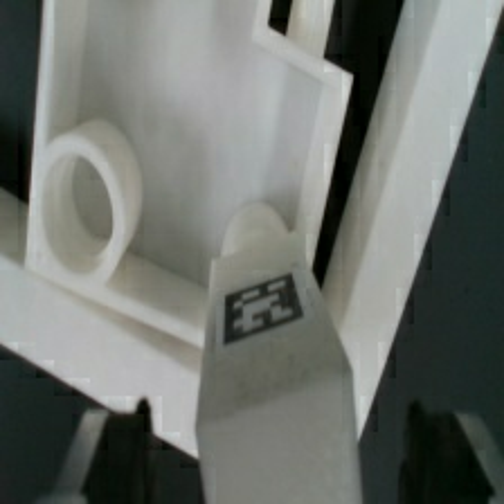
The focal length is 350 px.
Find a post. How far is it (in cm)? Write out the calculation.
Position in the image: (271, 338)
Opposite edges: (204, 363), (343, 352)
Span in pixels = √((343 − 204)² + (363 − 352)²) = 139 px
Real span ≈ 3.1 cm
Depth = focal length × real span ÷ span in pixels = 350 × 3.1 ÷ 139 = 7.8 cm
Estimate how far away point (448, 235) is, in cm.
16.5
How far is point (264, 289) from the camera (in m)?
0.101
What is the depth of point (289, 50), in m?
0.129
